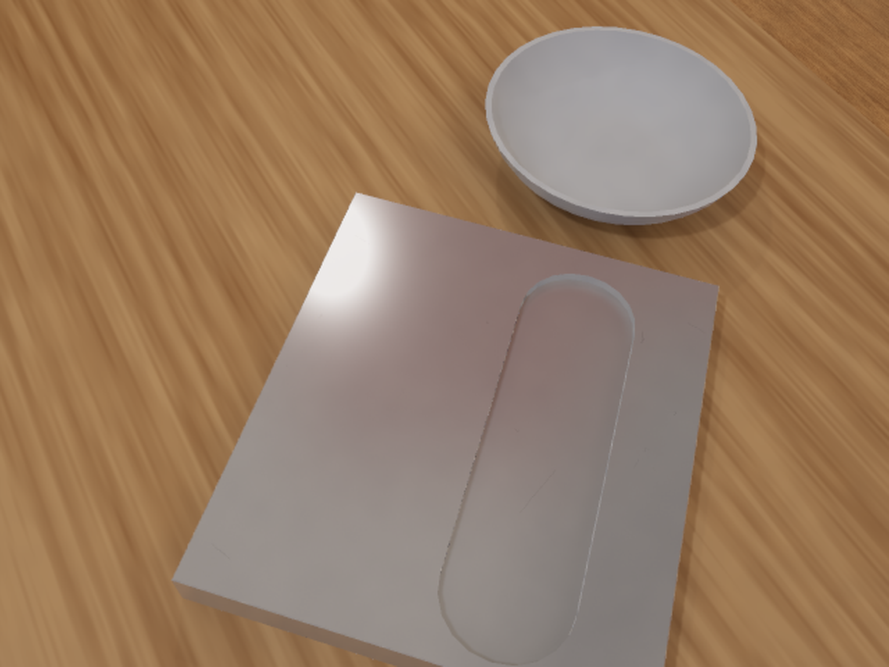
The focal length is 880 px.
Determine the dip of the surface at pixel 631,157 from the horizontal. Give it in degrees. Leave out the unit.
0
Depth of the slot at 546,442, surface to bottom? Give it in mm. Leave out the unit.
4
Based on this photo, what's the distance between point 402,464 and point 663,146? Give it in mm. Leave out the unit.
237
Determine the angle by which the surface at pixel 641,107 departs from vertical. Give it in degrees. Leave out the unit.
61
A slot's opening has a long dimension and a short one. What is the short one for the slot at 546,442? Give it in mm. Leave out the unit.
50
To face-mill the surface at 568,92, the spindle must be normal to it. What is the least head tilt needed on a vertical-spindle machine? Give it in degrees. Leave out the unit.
36
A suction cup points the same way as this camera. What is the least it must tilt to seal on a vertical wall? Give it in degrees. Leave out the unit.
56
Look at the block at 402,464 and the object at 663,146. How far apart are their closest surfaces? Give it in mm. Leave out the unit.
17
